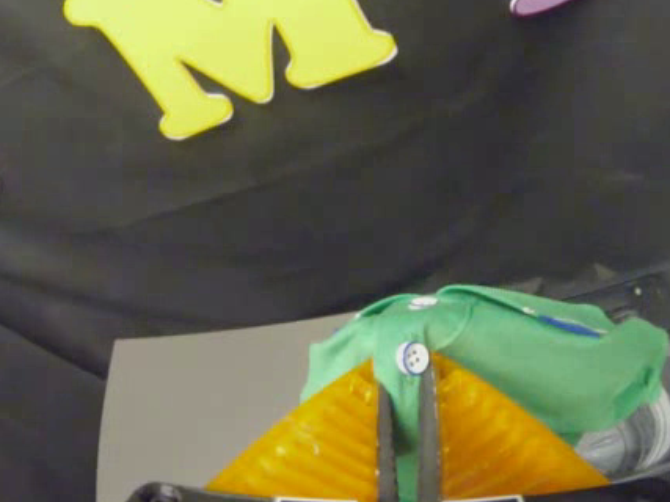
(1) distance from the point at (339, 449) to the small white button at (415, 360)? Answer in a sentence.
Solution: The segment joining the point at (339, 449) and the small white button at (415, 360) has a length of 0.045 m.
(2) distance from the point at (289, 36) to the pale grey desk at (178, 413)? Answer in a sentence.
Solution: The segment joining the point at (289, 36) and the pale grey desk at (178, 413) has a length of 0.536 m.
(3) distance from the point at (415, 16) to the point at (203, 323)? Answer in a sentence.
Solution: The segment joining the point at (415, 16) and the point at (203, 323) has a length of 0.983 m.
